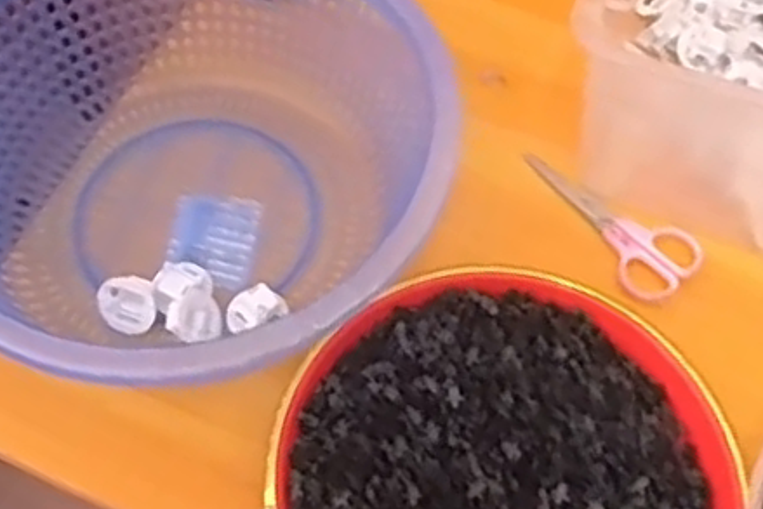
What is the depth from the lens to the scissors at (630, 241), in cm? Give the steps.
Edge pixels: (524, 159), (703, 252)
True span parallel to the image plane ~ 11.6 cm
Span in the image = sqrt((703 - 524)**2 + (252 - 159)**2) = 202 px
Focal length ~ 1010 px
Depth = focal length * true span / span in the image = 1010 * 11.6 / 202 = 58.0 cm
